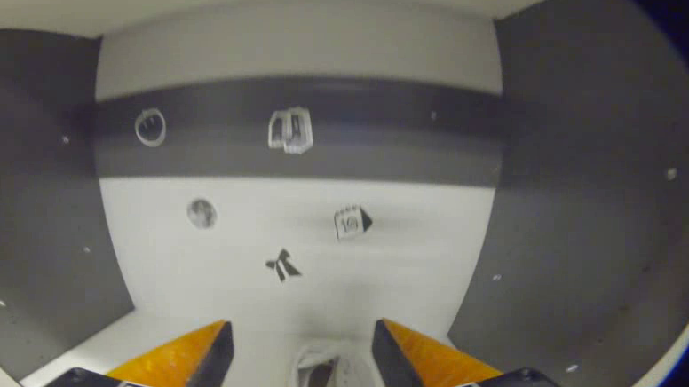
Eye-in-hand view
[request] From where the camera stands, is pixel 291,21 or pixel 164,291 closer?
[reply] Pixel 291,21 sits closer.
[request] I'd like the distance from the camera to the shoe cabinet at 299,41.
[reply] About 24.6 centimeters from the camera.
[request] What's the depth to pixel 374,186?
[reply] That's 29.0 centimeters.
